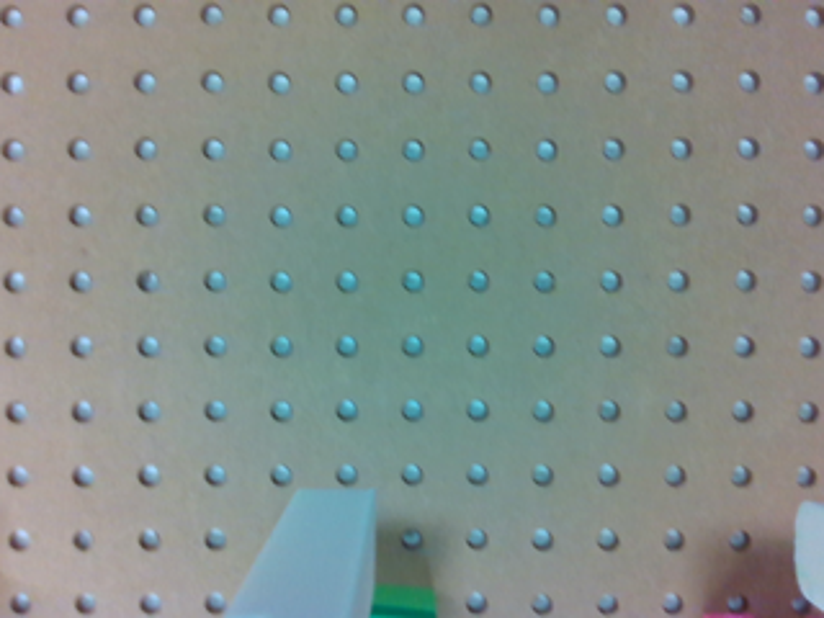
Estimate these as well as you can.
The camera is 305 millimetres above the tabletop.
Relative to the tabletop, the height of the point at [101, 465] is 0 millimetres.
